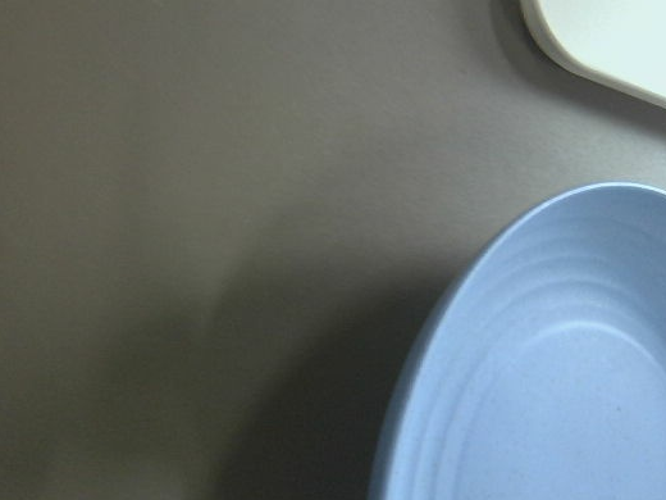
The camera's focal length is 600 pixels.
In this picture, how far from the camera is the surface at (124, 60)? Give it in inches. The camera is 6.7 inches from the surface at (124, 60).
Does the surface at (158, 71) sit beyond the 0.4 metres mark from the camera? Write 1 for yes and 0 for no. 0
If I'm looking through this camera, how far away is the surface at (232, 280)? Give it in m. 0.181 metres, roughly.
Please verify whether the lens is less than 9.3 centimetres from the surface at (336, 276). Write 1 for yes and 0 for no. 0
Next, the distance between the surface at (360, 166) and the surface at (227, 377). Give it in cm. The distance is about 8.2 centimetres.
